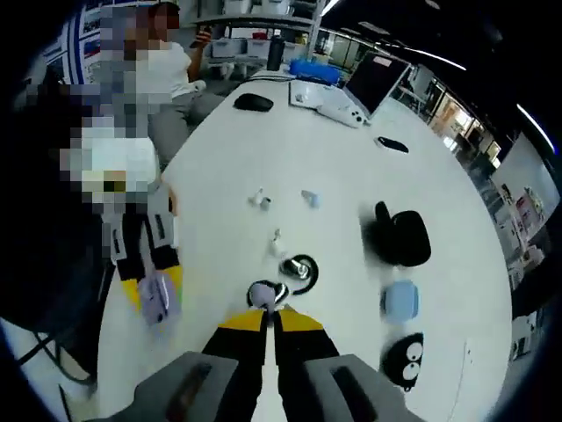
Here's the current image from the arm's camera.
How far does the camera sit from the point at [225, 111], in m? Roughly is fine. 0.39
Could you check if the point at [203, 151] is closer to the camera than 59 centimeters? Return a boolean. True
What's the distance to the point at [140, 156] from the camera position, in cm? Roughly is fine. 12
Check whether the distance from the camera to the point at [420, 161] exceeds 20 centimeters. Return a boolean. True
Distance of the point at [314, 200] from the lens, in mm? 249
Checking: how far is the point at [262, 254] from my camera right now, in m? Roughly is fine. 0.21
